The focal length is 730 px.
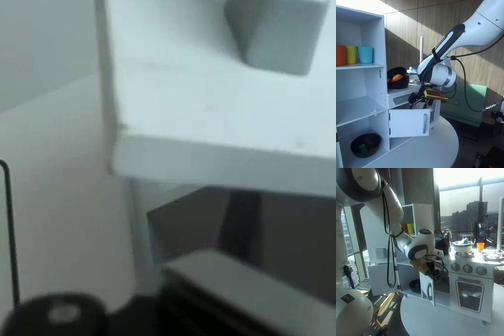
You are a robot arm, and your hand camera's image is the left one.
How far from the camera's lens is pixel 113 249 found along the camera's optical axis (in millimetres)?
315

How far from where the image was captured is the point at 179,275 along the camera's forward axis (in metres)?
0.109

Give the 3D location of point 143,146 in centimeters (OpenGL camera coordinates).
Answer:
(-0.3, 0.3, -11.0)

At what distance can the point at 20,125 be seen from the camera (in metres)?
0.423

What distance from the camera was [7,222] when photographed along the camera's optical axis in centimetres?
36.1

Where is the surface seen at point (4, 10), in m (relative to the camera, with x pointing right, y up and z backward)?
(-0.098, 0.098, -0.473)

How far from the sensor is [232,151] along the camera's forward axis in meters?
0.113

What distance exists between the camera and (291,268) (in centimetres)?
38.1

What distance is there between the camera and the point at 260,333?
0.093 meters

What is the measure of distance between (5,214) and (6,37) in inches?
6.21

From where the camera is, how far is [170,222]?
0.337 meters

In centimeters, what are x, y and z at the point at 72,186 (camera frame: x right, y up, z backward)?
(-4.3, -0.8, -36.1)

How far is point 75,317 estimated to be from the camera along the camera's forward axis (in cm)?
10.8
